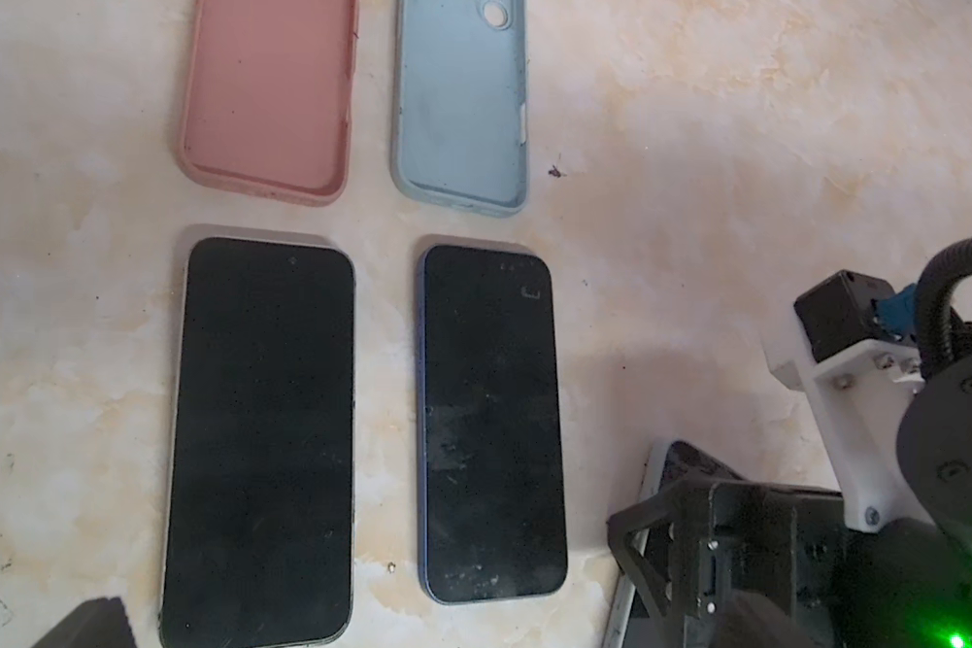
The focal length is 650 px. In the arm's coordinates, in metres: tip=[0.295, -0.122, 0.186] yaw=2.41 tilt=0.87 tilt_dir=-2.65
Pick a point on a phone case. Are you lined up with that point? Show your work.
Phone case: pixel (275, 23)
Going straight down, the gripper lands at: (241, 563)
Offset right in the picture ≈ -0.003 m
Offset up in the picture ≈ 0.223 m
Picture right, in the arm's axes = (cos(yaw), sin(yaw)) = (cos(2.41), sin(2.41)) = (-0.744, 0.668)
Picture up, in the arm's axes = (-sin(yaw), cos(yaw)) = (-0.668, -0.744)
Move = offset right × picture right + offset up × picture up = -0.003 × (-0.744, 0.668) + 0.223 × (-0.668, -0.744) = (-0.147, -0.168) m
New position = tip + move = (0.295, -0.122) + (-0.147, -0.168) = (0.148, -0.290) m
Length of the move = √((-0.147)² + (-0.168)²) = 0.223 m
Lined up (within 0.02 m)? 0.223 ≥ 0.02, so no
